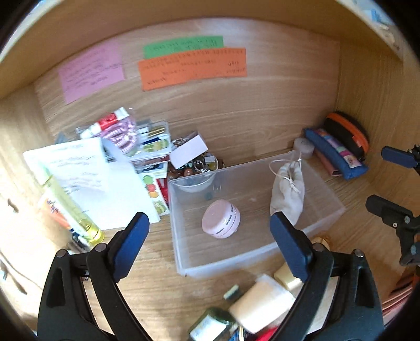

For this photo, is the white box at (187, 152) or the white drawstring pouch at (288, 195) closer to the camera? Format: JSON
{"value": "white drawstring pouch"}

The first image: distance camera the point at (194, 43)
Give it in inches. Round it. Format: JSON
{"value_in": 9}

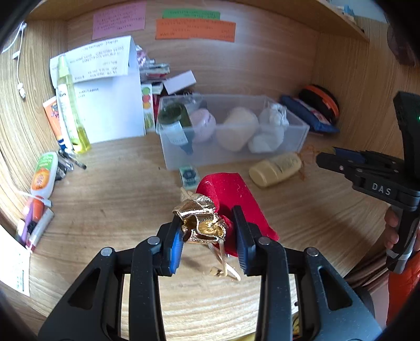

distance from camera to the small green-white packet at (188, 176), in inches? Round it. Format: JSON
{"value_in": 9}

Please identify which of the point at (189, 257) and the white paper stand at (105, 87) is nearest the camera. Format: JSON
{"value": "point at (189, 257)"}

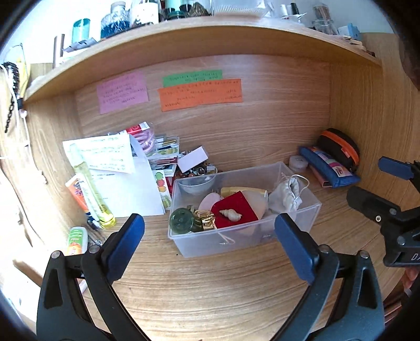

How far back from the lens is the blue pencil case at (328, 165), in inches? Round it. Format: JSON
{"value_in": 13}

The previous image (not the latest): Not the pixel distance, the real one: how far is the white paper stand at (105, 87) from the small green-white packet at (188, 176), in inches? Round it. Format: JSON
{"value_in": 10}

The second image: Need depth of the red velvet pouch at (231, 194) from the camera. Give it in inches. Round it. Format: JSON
{"value_in": 5}

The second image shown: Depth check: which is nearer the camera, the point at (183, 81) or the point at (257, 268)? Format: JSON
{"value": "point at (257, 268)"}

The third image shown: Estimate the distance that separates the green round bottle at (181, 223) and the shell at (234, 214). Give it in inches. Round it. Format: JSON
{"value_in": 3}

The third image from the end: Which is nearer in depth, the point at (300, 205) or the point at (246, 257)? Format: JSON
{"value": "point at (246, 257)"}

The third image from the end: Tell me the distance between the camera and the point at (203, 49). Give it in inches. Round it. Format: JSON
{"value_in": 9}

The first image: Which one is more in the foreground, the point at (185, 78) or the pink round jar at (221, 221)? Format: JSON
{"value": "pink round jar at (221, 221)"}

